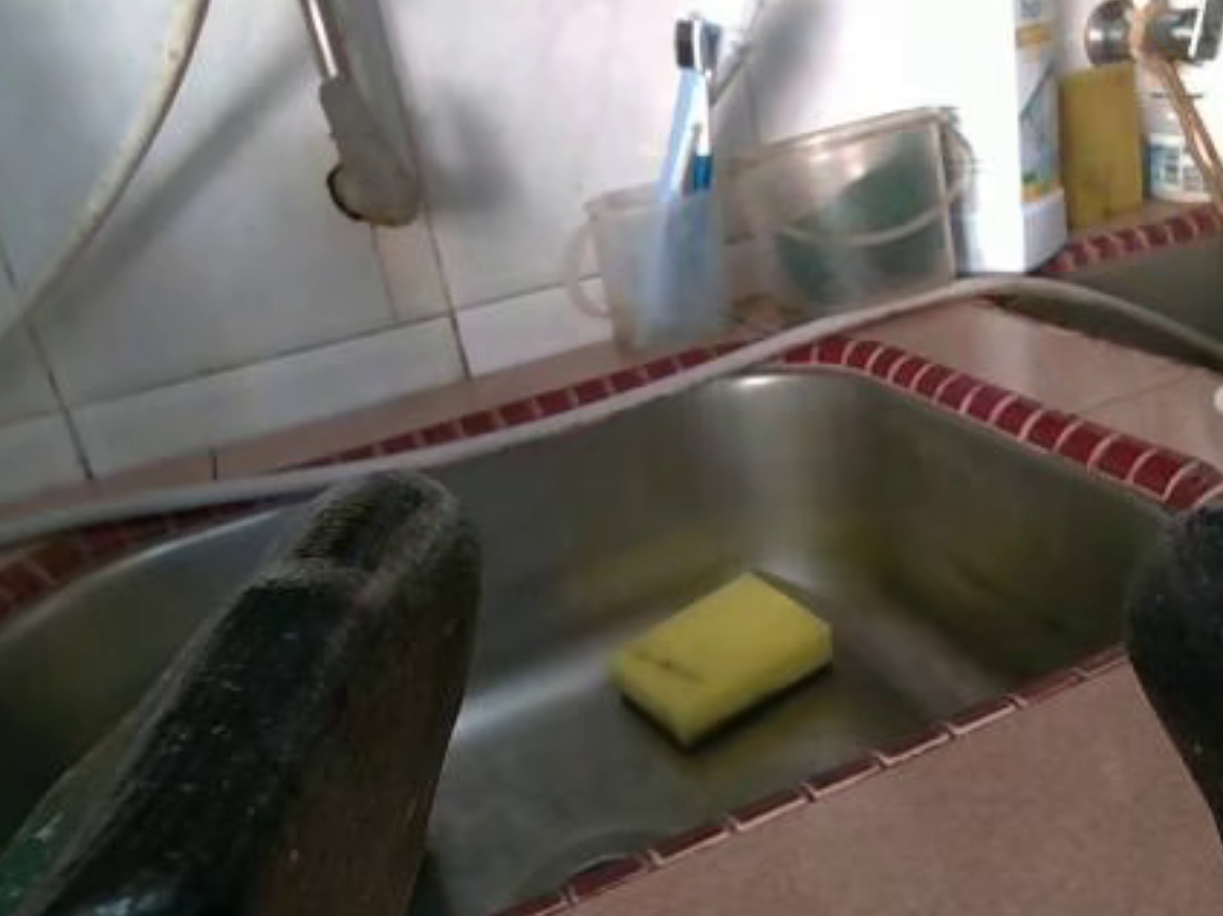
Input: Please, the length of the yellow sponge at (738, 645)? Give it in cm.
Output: 9.6 centimetres
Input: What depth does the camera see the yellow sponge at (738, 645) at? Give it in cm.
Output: 57.8 centimetres
